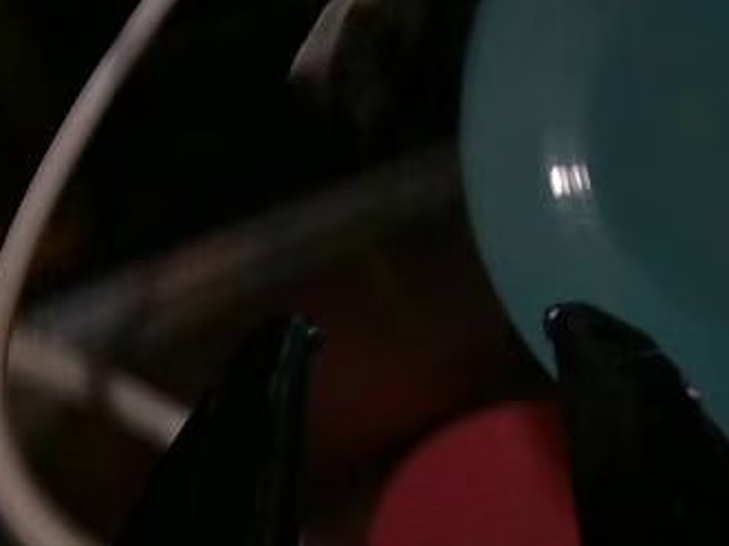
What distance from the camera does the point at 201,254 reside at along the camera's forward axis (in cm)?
43.4

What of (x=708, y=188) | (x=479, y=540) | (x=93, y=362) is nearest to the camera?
(x=708, y=188)

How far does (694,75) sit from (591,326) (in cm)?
15.3

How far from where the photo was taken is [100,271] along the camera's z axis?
0.42 m

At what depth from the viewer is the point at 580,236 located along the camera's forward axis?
0.838ft

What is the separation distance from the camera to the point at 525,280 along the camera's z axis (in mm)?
261

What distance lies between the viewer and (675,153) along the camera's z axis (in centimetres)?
23.4

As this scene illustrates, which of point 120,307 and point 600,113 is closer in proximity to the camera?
point 600,113

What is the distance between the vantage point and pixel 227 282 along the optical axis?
429 millimetres

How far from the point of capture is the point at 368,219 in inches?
18.07

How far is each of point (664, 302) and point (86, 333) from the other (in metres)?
0.27

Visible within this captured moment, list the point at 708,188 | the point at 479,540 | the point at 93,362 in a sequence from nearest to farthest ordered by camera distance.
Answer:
the point at 708,188
the point at 93,362
the point at 479,540

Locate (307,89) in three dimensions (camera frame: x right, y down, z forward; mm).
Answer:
(-32, -102, 478)

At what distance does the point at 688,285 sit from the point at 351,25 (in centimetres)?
26.5

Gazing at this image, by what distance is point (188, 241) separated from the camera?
17.29 inches

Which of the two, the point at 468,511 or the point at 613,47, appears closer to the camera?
the point at 613,47

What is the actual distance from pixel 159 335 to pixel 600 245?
0.23m

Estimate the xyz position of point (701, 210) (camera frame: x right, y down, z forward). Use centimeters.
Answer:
(8.8, -1.7, 23.0)

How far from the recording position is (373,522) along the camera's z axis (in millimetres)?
526

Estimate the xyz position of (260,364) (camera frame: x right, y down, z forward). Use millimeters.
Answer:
(-11, 9, 95)

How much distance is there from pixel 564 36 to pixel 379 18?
0.19 metres

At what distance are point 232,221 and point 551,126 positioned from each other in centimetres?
22.0
